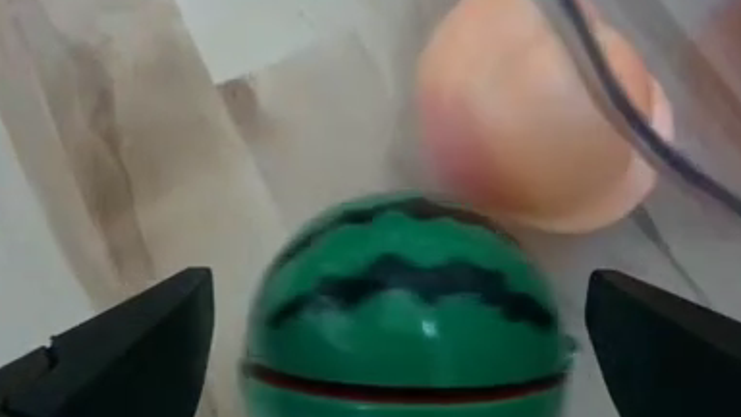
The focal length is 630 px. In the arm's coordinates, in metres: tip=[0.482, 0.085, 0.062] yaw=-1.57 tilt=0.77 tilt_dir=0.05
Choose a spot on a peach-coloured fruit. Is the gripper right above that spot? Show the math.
Peach-coloured fruit: pixel (535, 103)
Going straight down, the gripper lands at: (404, 294)
Gap right in the image ≈ 0.028 m
Gap up in the image ≈ 0.040 m
Image right, in the arm's axes = (cos(yaw), sin(yaw)) = (cos(-1.57), sin(-1.57)) = (0.001, -1.000)
Image up, in the arm's axes = (-sin(yaw), cos(yaw)) = (1.000, 0.001)
Move = gap right × image right + gap up × image up = 0.028 × (0.001, -1.000) + 0.040 × (1.000, 0.001) = (0.040, -0.028) m
New position = tip + move = (0.482, 0.085) + (0.040, -0.028) = (0.522, 0.057) m
Length of the move = √(0.040² + (-0.028)²) = 0.049 m
Lined up (within 0.02 m)? 0.049 ≥ 0.02, so no
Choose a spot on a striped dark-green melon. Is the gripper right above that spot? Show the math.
Striped dark-green melon: pixel (398, 354)
Going straight down, the gripper lands at: (404, 294)
Gap right in the image ≈ -0.002 m
Gap up in the image ≈ -0.012 m
Image right, in the arm's axes = (cos(yaw), sin(yaw)) = (cos(-1.57), sin(-1.57)) = (0.001, -1.000)
Image up, in the arm's axes = (-sin(yaw), cos(yaw)) = (1.000, 0.001)
Move = gap right × image right + gap up × image up = -0.002 × (0.001, -1.000) + (-0.012) × (1.000, 0.001) = (-0.012, 0.002) m
New position = tip + move = (0.482, 0.085) + (-0.012, 0.002) = (0.470, 0.087) m
Length of the move = √((-0.012)² + 0.002²) = 0.012 m
Lined up (within 0.02 m)? 0.012 < 0.02, so yes
